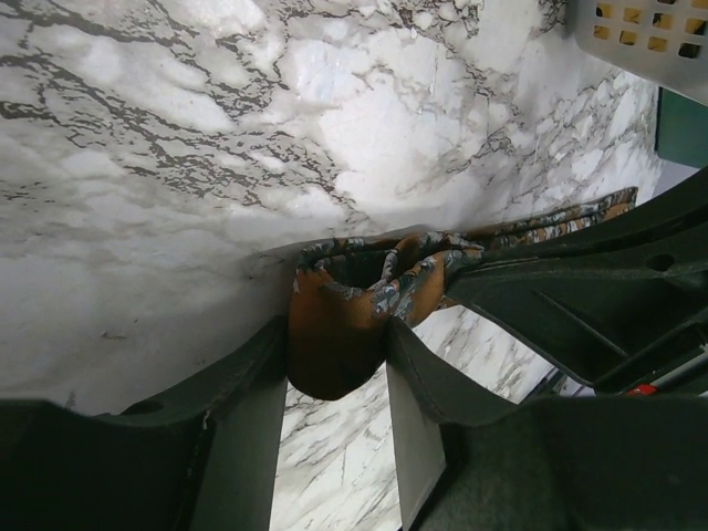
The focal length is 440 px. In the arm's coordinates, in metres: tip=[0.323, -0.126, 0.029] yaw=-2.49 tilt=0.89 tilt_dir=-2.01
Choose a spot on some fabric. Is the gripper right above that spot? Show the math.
Fabric: pixel (372, 268)
Where the gripper would land: (337, 325)
Gap right in the picture ≈ 0.024 m
Gap up in the picture ≈ 0.010 m
Picture right, in the arm's axes = (cos(yaw), sin(yaw)) = (cos(-2.49), sin(-2.49)) = (-0.795, -0.606)
Picture up, in the arm's axes = (-sin(yaw), cos(yaw)) = (0.606, -0.795)
Move = gap right × picture right + gap up × picture up = 0.024 × (-0.795, -0.606) + 0.010 × (0.606, -0.795) = (-0.013, -0.022) m
Goal = tip + move = (0.323, -0.126) + (-0.013, -0.022) = (0.310, -0.148) m
Distance to move = √((-0.013)² + (-0.022)²) = 0.026 m
Lined up (within 0.02 m)? 0.026 ≥ 0.02, so no
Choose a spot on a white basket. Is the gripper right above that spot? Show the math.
White basket: pixel (653, 39)
Where the gripper would land: (337, 325)
Gap right in the picture ≈ 0.168 m
Gap up in the picture ≈ 0.085 m
Picture right, in the arm's axes = (cos(yaw), sin(yaw)) = (cos(-2.49), sin(-2.49)) = (-0.795, -0.606)
Picture up, in the arm's axes = (-sin(yaw), cos(yaw)) = (0.606, -0.795)
Move = gap right × picture right + gap up × picture up = 0.168 × (-0.795, -0.606) + 0.085 × (0.606, -0.795) = (-0.082, -0.169) m
Goal = tip + move = (0.323, -0.126) + (-0.082, -0.169) = (0.241, -0.295) m
Distance to move = √((-0.082)² + (-0.169)²) = 0.188 m
Lined up (within 0.02 m)? 0.188 ≥ 0.02, so no
